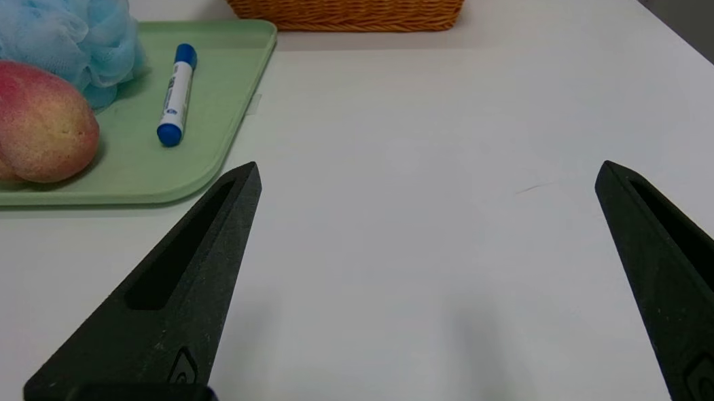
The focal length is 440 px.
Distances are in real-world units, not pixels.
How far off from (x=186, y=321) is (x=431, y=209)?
19.5cm

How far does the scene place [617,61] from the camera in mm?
381

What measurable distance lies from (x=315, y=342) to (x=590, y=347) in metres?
0.123

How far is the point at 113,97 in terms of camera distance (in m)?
0.368

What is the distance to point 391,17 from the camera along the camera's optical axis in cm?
43.7

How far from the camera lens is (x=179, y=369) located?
0.076 m

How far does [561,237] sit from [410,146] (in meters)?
0.117

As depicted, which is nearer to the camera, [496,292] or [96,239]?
[496,292]

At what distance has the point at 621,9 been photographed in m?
0.468

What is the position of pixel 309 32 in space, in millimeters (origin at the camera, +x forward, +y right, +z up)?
(462, -49, 176)

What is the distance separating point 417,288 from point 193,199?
0.151m

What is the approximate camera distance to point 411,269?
0.229m

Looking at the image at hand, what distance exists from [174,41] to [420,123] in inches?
11.08

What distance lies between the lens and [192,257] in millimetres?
92

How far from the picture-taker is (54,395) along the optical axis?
6.2 centimetres

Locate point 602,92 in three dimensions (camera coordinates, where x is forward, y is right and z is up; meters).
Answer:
(0.343, 0.201, 0.088)

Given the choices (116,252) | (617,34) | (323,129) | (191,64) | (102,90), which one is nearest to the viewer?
(116,252)

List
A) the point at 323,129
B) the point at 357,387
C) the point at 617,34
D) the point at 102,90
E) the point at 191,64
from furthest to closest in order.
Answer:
the point at 617,34 → the point at 191,64 → the point at 102,90 → the point at 323,129 → the point at 357,387

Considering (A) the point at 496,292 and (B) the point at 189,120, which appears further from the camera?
(B) the point at 189,120

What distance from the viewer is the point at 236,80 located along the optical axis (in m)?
0.386

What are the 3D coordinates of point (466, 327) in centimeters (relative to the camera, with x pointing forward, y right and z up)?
(20.2, 5.1, -5.9)

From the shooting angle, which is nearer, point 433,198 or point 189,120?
point 433,198

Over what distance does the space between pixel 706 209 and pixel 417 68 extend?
0.803 ft
